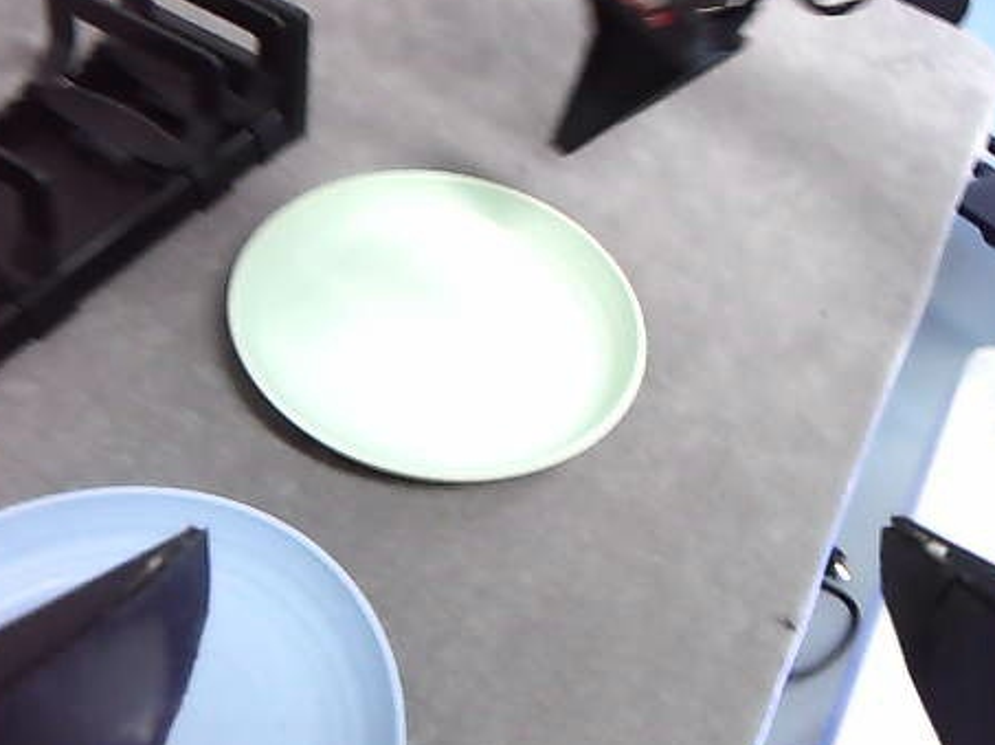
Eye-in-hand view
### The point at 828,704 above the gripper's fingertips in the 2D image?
No.

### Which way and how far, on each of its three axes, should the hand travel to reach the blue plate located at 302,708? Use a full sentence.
The hand-frame displacement from the fingertips to the blue plate located at 302,708 is 9.0 centimeters left, 17.9 centimeters down and 18.4 centimeters forward.

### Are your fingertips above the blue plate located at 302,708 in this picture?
Yes.

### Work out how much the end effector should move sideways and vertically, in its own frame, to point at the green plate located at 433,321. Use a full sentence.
In gripper coordinates, pointing the fingers straight at the green plate located at 433,321 calls for a shift of 5.8 centimeters left and 9.0 centimeters down.

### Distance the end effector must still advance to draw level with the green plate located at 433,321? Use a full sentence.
The forward distance from the fingertips along the approach axis to the green plate located at 433,321 is 36.6 centimeters.

